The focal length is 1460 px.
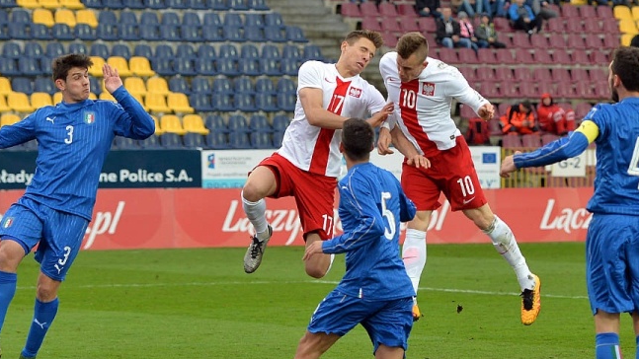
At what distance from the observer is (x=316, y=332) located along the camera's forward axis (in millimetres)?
8094

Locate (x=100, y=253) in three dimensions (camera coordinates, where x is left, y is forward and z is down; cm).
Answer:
(357, 2376, 122)

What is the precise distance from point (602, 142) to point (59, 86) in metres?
4.06

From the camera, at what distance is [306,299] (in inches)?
660

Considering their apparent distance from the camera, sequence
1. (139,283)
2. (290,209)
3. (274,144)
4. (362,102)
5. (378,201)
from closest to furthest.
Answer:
(378,201), (362,102), (139,283), (290,209), (274,144)

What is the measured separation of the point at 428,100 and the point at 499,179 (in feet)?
54.4

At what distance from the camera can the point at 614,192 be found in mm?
7638

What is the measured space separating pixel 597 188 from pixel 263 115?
76.9 feet

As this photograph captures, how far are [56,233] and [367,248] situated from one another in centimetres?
268

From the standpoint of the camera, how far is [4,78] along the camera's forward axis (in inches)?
1159

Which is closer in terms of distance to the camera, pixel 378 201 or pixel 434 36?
pixel 378 201

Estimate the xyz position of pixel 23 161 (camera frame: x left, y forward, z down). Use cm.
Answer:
(529, 2609, -33)

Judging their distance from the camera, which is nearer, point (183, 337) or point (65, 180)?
point (65, 180)

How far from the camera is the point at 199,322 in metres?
14.6

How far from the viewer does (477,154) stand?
2812cm

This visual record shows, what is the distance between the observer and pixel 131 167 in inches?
1049

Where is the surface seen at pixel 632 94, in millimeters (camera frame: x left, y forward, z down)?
(-1678, 7795, -458)

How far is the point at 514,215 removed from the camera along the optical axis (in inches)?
1030

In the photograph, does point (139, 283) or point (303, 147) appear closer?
point (303, 147)

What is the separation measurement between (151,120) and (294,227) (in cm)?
1536

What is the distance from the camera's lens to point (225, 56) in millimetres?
31987

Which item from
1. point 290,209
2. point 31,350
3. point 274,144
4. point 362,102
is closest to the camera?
point 31,350

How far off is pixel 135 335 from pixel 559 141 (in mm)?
6805
